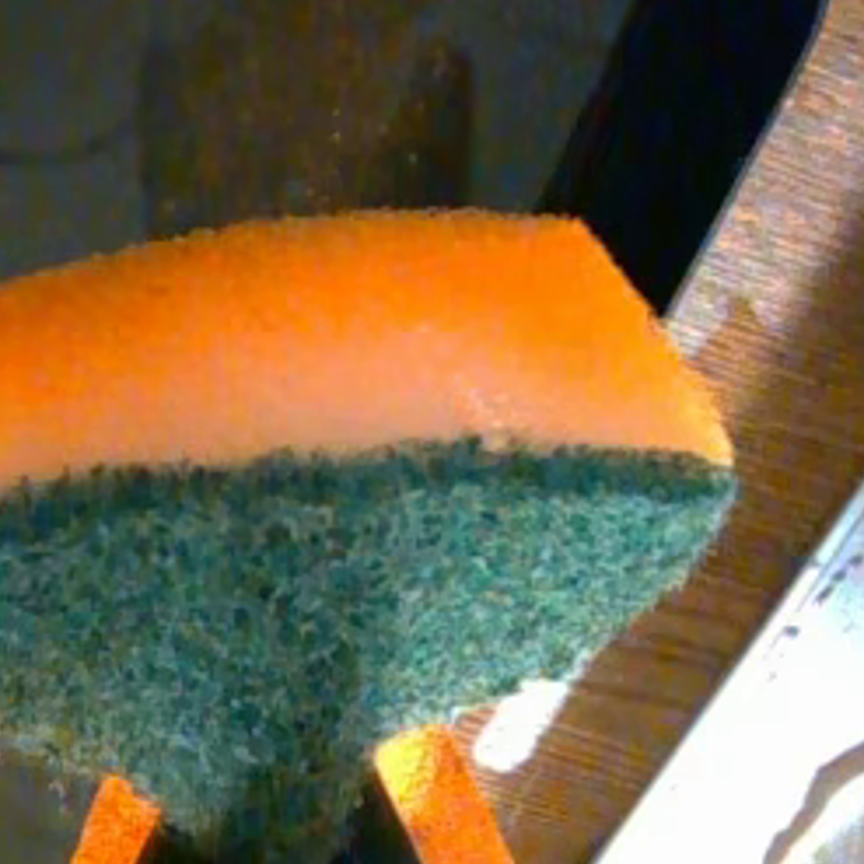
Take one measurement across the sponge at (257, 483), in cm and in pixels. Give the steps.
Physical span ≈ 3.8 cm
Opposite edges: (73, 267), (453, 711)
Apparent span = √((453 − 73)² + (711 − 267)²) = 584 px
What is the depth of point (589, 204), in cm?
17.6
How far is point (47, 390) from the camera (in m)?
0.065
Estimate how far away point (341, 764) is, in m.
0.076
